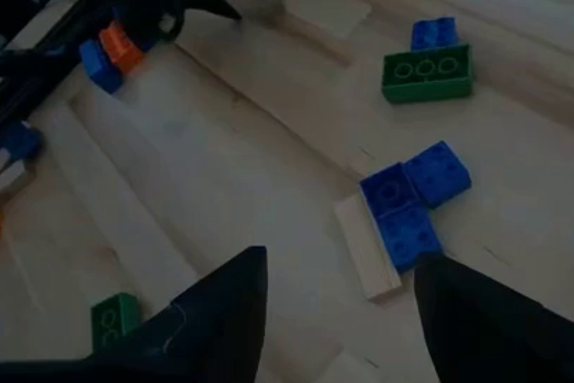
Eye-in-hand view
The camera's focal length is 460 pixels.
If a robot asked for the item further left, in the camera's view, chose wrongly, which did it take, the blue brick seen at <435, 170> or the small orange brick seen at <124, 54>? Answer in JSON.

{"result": "the blue brick"}

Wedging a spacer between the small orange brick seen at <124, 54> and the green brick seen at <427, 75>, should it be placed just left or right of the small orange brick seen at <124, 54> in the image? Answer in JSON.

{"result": "right"}

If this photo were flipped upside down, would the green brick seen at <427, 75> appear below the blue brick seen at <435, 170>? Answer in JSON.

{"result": "yes"}

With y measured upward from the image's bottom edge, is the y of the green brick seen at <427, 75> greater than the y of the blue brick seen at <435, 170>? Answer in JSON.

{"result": "yes"}

